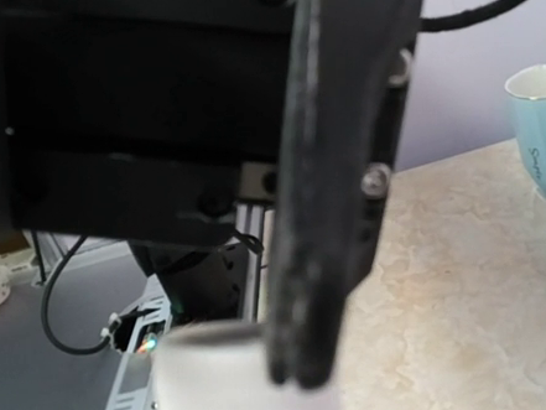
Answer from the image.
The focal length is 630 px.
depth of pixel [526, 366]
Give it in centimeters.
~41.7 cm.

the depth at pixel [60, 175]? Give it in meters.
~0.122 m.

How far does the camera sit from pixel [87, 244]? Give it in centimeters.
~81.3 cm.

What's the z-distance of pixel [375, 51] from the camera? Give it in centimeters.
~7.8 cm.

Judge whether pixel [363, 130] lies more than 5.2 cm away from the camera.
Yes.

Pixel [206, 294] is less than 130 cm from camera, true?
Yes.

